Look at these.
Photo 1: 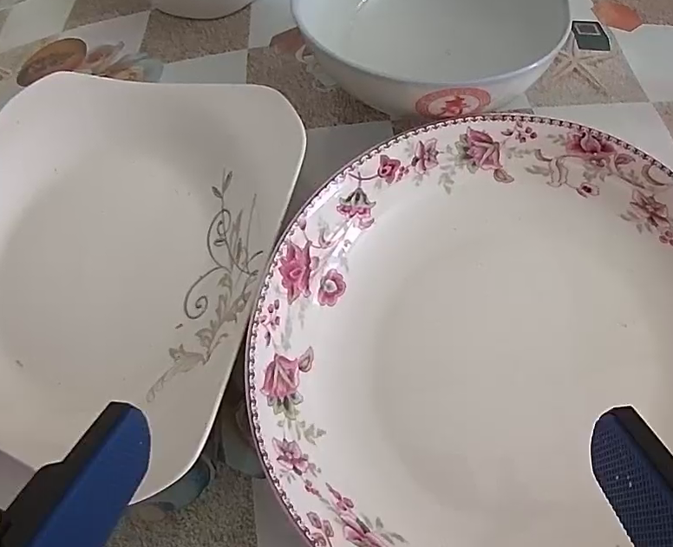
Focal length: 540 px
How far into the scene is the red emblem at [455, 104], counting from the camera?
~7.0 inches
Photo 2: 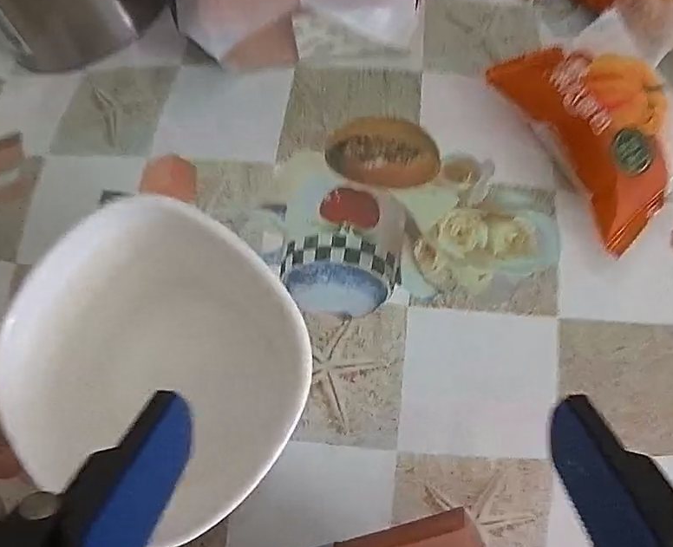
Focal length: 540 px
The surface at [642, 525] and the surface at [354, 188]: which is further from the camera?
The surface at [354, 188]
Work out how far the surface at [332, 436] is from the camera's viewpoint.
~8.3 inches
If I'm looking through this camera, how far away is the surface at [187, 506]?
~6.0 inches
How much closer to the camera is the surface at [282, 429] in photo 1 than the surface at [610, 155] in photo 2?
1.8 inches
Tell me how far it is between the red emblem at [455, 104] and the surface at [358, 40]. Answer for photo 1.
~2.8 inches
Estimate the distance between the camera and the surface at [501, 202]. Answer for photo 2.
~9.3 inches
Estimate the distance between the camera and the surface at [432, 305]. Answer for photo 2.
~8.8 inches
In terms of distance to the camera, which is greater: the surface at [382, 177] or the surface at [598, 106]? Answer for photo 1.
The surface at [598, 106]
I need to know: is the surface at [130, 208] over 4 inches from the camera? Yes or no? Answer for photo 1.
Yes
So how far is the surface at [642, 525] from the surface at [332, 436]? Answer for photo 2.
~6.2 inches
